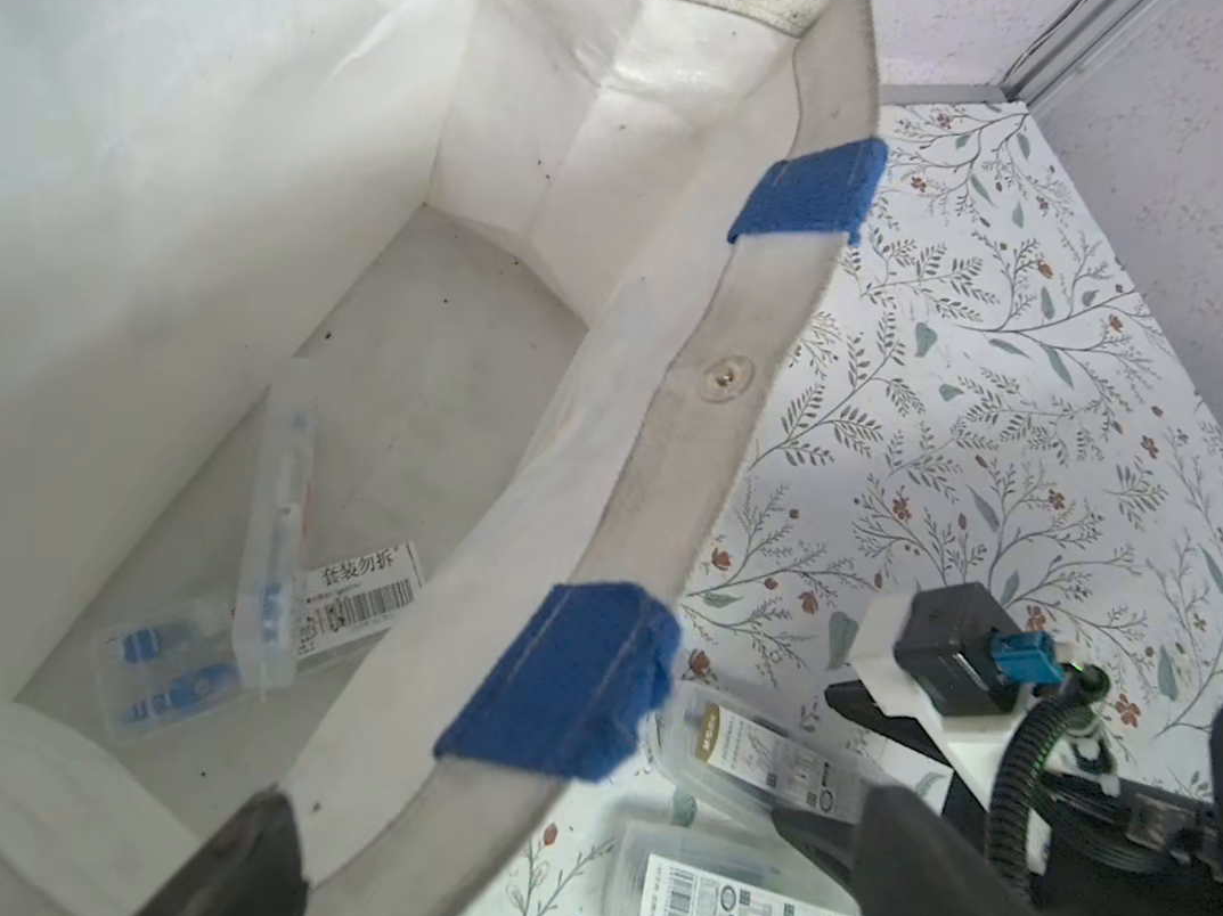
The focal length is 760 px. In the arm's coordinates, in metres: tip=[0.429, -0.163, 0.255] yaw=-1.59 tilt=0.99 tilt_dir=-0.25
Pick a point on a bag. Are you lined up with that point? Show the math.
Bag: at (302, 34)
Where the gripper would land if it went straight down: (551, 826)
Gap right in the picture ≈ -0.070 m
Gap up in the picture ≈ 0.205 m
Picture right, in the arm's axes = (cos(yaw), sin(yaw)) = (cos(-1.59), sin(-1.59)) = (-0.019, -1.000)
Picture up, in the arm's axes = (-sin(yaw), cos(yaw)) = (1.000, -0.019)
Move = gap right × picture right + gap up × picture up = -0.070 × (-0.019, -1.000) + 0.205 × (1.000, -0.019) = (0.206, 0.066) m
Target = tip + move = (0.429, -0.163) + (0.206, 0.066) = (0.635, -0.097) m
Length of the move = √(0.206² + 0.066²) = 0.216 m
Lined up (within 0.02 m)? 0.216 ≥ 0.02, so no
